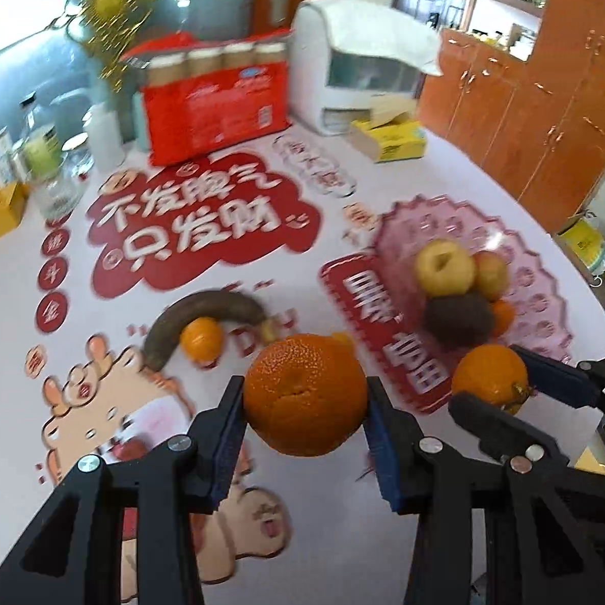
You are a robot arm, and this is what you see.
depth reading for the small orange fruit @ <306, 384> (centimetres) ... 9.6
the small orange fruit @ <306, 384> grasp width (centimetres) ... 4.2
